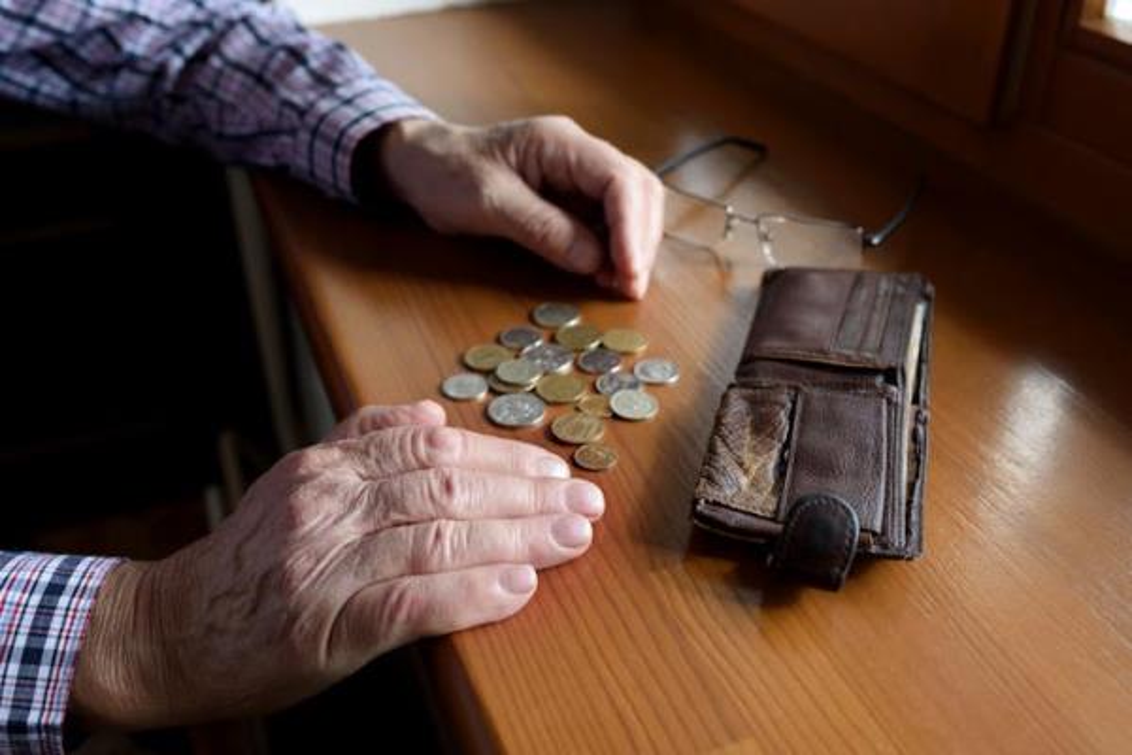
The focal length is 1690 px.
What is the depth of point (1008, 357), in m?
0.681
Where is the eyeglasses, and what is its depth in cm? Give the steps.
Location: (763, 227)
Edges: (666, 204), (883, 242)
Span in pixels = √((883 - 666)² + (242 - 204)²) = 220 px
True span ≈ 9.9 cm
Depth = focal length · true span / span in pixels = 1690 · 9.9 / 220 = 76.0 cm
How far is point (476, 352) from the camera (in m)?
0.686
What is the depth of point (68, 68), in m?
0.874
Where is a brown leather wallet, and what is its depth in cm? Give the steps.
Location: (825, 423)
Edges: (791, 570), (859, 272)
Span in pixels = √((859 - 791)² + (570 - 272)²) = 306 px
True span ≈ 11.1 cm
Depth = focal length · true span / span in pixels = 1690 · 11.1 / 306 = 61.3 cm
